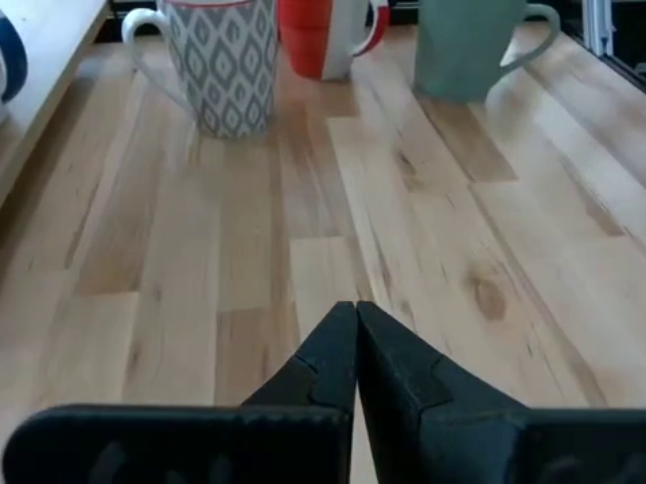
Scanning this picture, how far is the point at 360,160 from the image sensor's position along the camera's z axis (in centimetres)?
33.7

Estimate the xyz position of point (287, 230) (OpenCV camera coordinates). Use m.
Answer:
(-0.023, -0.007, 0.282)

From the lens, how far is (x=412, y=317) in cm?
23.7

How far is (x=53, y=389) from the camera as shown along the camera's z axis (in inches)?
8.03

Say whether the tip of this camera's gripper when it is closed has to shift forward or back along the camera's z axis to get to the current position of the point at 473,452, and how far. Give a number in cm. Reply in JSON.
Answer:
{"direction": "back", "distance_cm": 6.4}

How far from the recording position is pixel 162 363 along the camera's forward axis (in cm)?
21.5

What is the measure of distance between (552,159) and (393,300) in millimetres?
198

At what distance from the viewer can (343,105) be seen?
395 millimetres

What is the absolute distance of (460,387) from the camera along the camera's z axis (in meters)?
0.063

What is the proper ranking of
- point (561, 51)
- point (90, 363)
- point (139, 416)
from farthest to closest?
point (561, 51), point (90, 363), point (139, 416)

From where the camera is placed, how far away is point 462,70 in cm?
38.0

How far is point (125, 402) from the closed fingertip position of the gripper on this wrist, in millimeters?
147

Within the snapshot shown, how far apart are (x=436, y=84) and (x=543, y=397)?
288mm

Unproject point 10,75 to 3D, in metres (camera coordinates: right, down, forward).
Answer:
(-0.173, -0.092, 0.238)

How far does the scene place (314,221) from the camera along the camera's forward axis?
11.37 inches

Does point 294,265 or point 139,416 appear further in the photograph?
point 294,265

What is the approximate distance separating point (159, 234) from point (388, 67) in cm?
30.1

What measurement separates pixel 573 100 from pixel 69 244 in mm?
443

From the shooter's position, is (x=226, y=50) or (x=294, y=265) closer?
(x=294, y=265)

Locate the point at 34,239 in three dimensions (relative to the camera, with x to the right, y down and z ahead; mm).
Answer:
(-182, -1, 271)

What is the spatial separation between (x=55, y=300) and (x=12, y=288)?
1.15 inches

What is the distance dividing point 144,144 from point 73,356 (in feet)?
0.623

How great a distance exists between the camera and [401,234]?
28.3 cm

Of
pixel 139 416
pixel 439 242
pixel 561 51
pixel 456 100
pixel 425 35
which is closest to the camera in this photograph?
pixel 139 416

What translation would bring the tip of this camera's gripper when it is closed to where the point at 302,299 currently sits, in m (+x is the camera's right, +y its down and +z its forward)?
(-0.021, 0.012, 0.136)

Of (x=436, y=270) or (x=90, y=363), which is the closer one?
(x=90, y=363)

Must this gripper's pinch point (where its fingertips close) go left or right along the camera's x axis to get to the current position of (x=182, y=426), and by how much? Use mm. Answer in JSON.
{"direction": "left", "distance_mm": 20}
